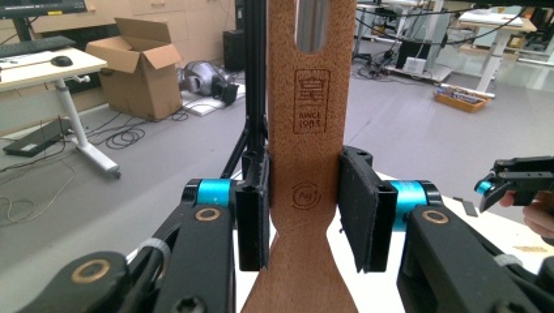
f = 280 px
How far away does the spot at (376, 127) sit from the point where this was shot? In feet, please.
The spot at (376, 127) is at a depth of 7.5 ft.
Identify the one closer to the camera: the spot at (120, 31) or the spot at (512, 99).
Looking at the spot at (120, 31) and the spot at (512, 99), the camera sits closer to the spot at (120, 31).
Could you tell me how far apart the spot at (120, 31) and the spot at (512, 99) really are? In feet, please.
The actual distance between the spot at (120, 31) and the spot at (512, 99) is close to 12.4 ft.
If I'm looking through this camera, how far away is the spot at (165, 104)? In feet, please.
The depth of the spot at (165, 104) is 7.2 ft.
Please report how much more distance separates the camera from the spot at (537, 18) than from the spot at (130, 39). In feet, please.
Along the depth axis, the spot at (537, 18) lies beyond the spot at (130, 39) by 5.0 ft.
The spot at (165, 104) is how far from the spot at (130, 39)? In feet, please.
Measured in 3D, the distance from the spot at (130, 39) to the spot at (165, 104) is 1.9 ft.
What's the distance between the spot at (139, 118) and the spot at (376, 127)? In feet, please.
A string stretched from the spot at (139, 118) to the spot at (376, 127) would measure 6.2 ft.
